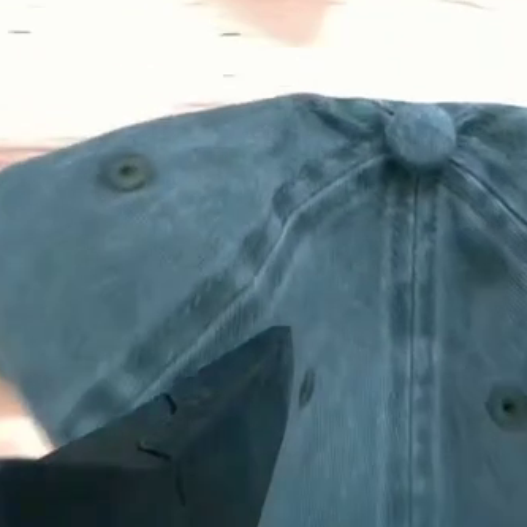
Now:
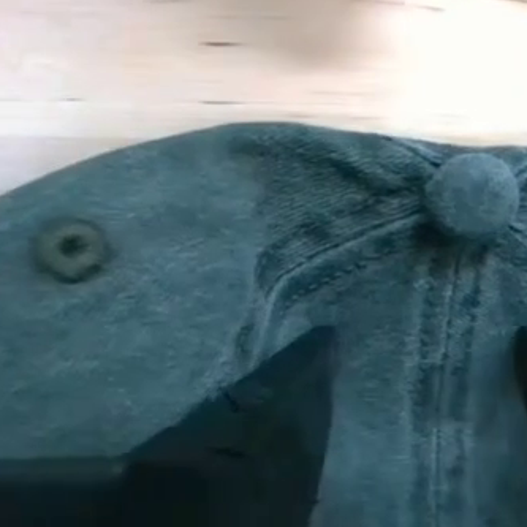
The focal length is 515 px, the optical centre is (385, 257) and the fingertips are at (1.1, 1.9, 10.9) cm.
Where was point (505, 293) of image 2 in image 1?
[454, 220]
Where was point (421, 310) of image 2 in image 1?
[392, 236]
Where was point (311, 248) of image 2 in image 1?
[312, 186]
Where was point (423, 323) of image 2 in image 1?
[394, 247]
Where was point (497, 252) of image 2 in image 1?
[445, 183]
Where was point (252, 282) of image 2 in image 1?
[267, 207]
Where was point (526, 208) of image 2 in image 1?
[464, 147]
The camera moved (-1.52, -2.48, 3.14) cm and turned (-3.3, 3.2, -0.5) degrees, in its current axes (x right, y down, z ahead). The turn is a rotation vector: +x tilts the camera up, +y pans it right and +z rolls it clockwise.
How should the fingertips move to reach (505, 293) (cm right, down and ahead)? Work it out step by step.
Same point in image 1: (454, 220)
Lens distortion: small
Without the rotation = (454, 220) rotated by (3.3, -3.2, 0.5) degrees = (426, 191)
Parallax in y = 191 - 293 = -102 px
Pixels from centre = 191 - 257 = -66 px
Depth = (focal length × move down - pixels from centre × move ahead) / parallax = (515 × (-2.48) - (-66) × 3.14) / (-102) = (-1277.2 - (-207.24)) / (-102) = -1069.96 / (-102) = 10.5 cm
Right of the camera = (x - centre x) × depth / focal length = (505 - 385) × 10.5 / 515 = 2.4 cm
Down from the camera = (y - centre y) × depth / focal length = (293 - 257) × 10.5 / 515 = 0.7 cm
Offset = (right, down, depth) - fingertips = (2.4, 0.7, 10.5) - (1.1, 1.9, 10.9) = (1.3, -1.2, -0.4) cm
If I closed now, would that point be between the fingertips? maybe
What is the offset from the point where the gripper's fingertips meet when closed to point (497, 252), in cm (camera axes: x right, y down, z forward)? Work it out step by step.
Same point in image 1: (445, 183)
Lens distortion: small
Without the rotation = (445, 183) rotated by (3.3, -3.2, 0.5) degrees = (417, 153)
Parallax in y = 153 - 252 = -99 px
Pixels from centre = 153 - 257 = -104 px
Depth = (focal length × move down - pixels from centre × move ahead) / parallax = (515 × (-2.48) - (-104) × 3.14) / (-99) = (-1277.2 - (-326.56)) / (-99) = -950.64 / (-99) = 9.6 cm
Right of the camera = (x - centre x) × depth / focal length = (497 - 385) × 9.6 / 515 = 2.1 cm
Down from the camera = (y - centre y) × depth / focal length = (252 - 257) × 9.6 / 515 = -0.1 cm
Offset = (right, down, depth) - fingertips = (2.1, -0.1, 9.6) - (1.1, 1.9, 10.9) = (1.0, -2.0, -1.3) cm
If I closed now, would that point be between the fingertips? no
